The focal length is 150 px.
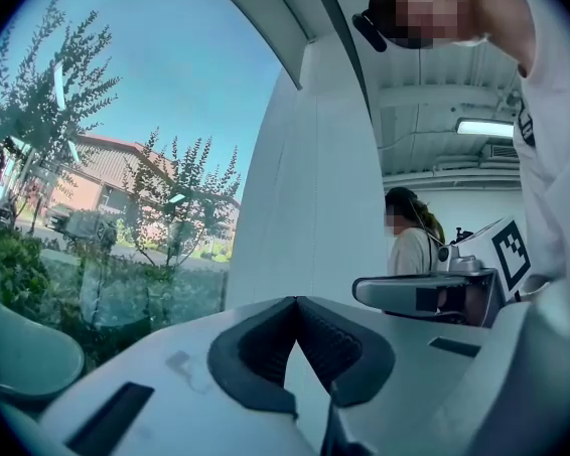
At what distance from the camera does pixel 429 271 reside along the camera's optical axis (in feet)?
1.33

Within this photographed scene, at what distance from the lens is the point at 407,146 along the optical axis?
1718 millimetres

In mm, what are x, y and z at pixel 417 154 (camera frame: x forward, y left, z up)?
(1788, -2107, 1165)

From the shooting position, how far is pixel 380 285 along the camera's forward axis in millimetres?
122

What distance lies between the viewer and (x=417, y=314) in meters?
0.09

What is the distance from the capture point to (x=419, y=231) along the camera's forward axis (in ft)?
1.51

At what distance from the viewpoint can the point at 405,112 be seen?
123.2 cm

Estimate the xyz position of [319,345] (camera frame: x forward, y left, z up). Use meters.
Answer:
(0.075, -0.020, -0.069)

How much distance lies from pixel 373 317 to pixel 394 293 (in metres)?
0.07

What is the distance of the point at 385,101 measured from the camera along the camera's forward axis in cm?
107.8

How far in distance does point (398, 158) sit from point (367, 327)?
2.93m

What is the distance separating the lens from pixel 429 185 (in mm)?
1897

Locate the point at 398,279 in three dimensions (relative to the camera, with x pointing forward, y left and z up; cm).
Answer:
(11.7, -10.4, -4.8)

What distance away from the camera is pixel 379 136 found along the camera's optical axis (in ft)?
4.93
